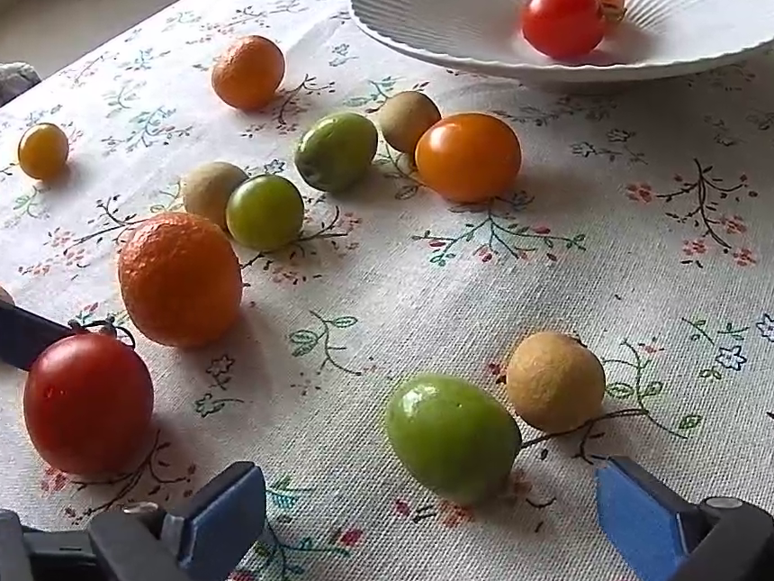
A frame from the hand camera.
<question>Would someone who claims the tan fruit @ (x=555, y=381) lies left of the image centre be mistaken?
(A) yes (B) no</question>
<answer>A</answer>
<question>If the tan fruit @ (x=555, y=381) were pushed directly toward the centre of the photo, which way would it move in the image, left or right?
(A) right (B) left</question>
<answer>B</answer>
